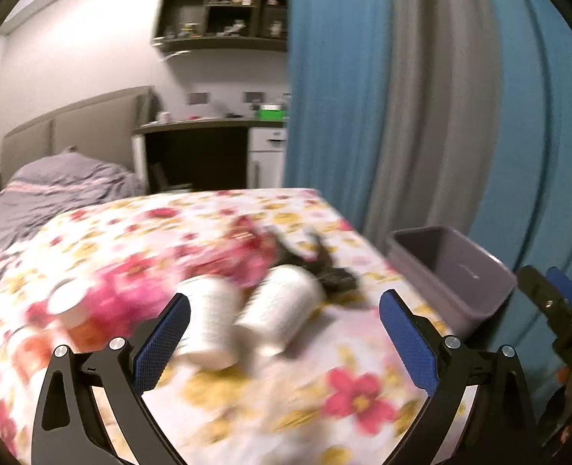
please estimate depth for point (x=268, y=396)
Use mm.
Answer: 178 millimeters
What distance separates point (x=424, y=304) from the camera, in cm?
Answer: 29.2 centimeters
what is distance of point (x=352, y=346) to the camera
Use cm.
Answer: 23.4 centimeters
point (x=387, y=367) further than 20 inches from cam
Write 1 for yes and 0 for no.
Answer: 0
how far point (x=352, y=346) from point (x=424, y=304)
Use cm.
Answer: 14.4 centimeters
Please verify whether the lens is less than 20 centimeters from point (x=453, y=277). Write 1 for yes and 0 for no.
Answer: 0
